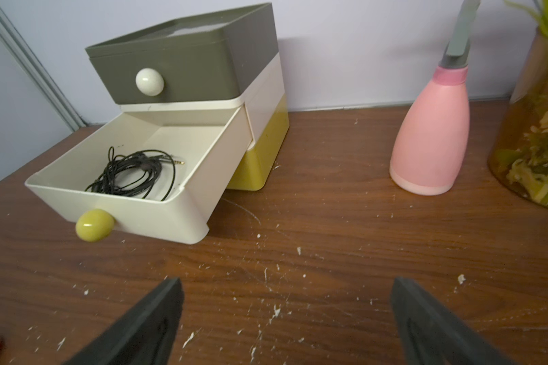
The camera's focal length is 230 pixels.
What's the approach distance from the fingertips to the white knob near x=149, y=82? Give it in metres. Tell me briefly. 0.218 m or so.
How far apart are the jaw tips and the potted plant? Give it in metres. Tell me briefly. 0.350 m from the fingertips.
Along the gripper's forward direction, how far do the fingertips have left to the yellow knob near x=95, y=224? Give it in metres. Tell me briefly. The yellow knob near x=95, y=224 is 0.108 m ahead.
In the gripper frame, what's the up/down move from the current aim to the white knob near x=149, y=82? Give it in metres. Tell me briefly. Nudge it 0.046 m up.
How much left-right adjustment before the fingers are lined up with the white knob near x=149, y=82? Give it in metres. Tell me briefly. For the white knob near x=149, y=82: 0.155 m left.
